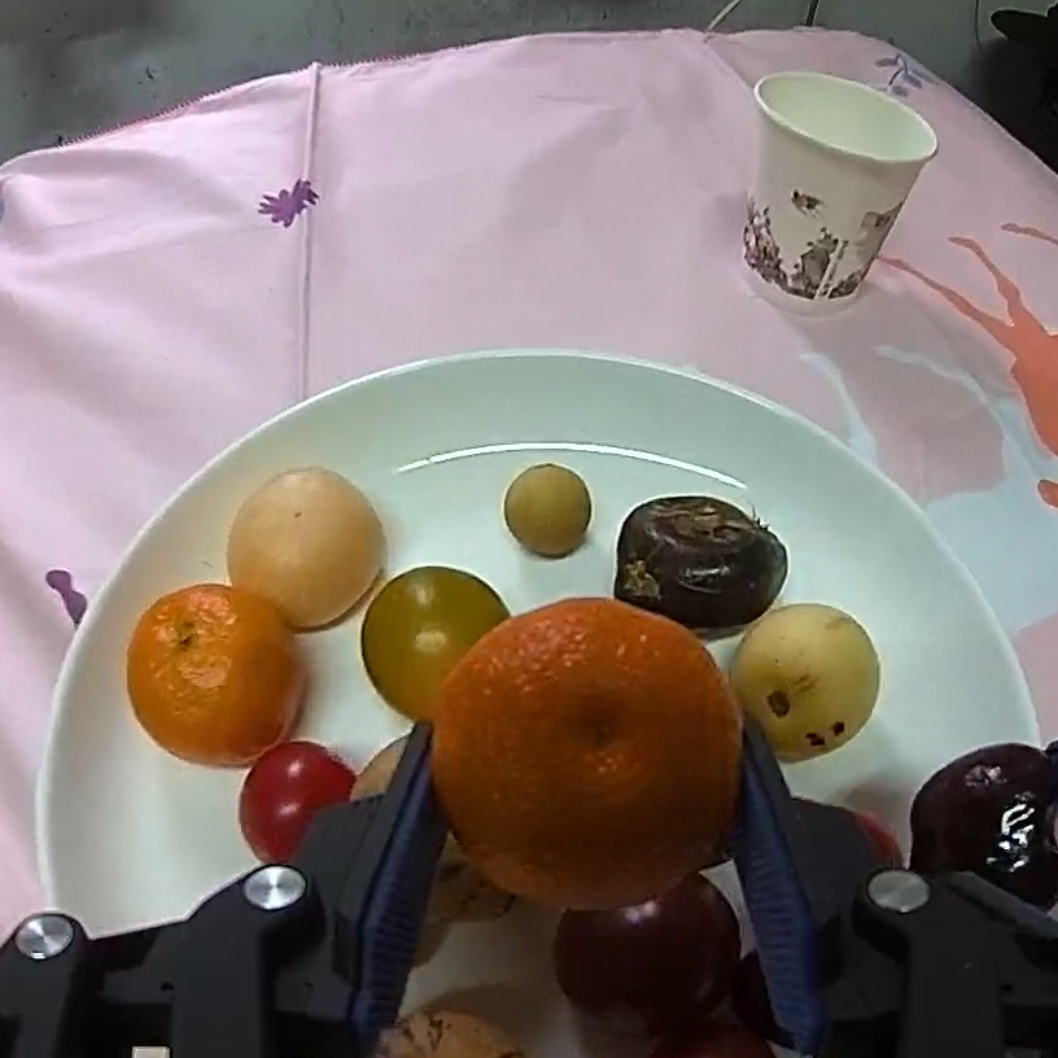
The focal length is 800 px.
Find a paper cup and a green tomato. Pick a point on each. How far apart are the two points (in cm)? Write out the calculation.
Paper cup: at (839, 148), depth ≈ 24.0 cm
Green tomato: at (428, 616), depth ≈ 18.5 cm
Gap in the image plane ≈ 19.5 cm
Depth gap = 24.0 − 18.5 = 5.5 cm
Straight-line distance = √(gap in the image plane² + depth gap²) = √(19.5² + 5.5²) = 20.3 cm
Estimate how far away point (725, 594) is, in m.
0.203
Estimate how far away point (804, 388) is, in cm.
28.5
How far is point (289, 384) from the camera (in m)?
0.280
